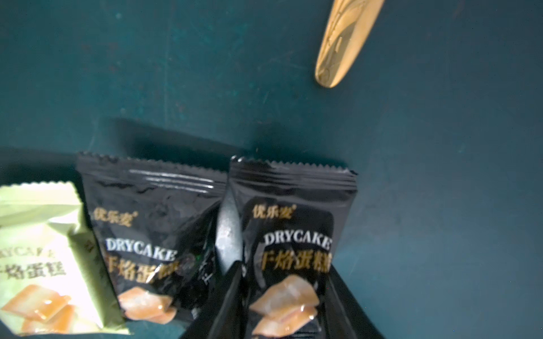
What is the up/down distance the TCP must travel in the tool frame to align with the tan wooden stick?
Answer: The tan wooden stick is 95mm up.
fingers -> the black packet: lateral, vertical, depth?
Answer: The fingertips need to go 45mm to the left, 35mm up and 10mm back.
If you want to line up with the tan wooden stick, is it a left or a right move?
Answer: The tan wooden stick? right.
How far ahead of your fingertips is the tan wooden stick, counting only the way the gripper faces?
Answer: 24mm more.
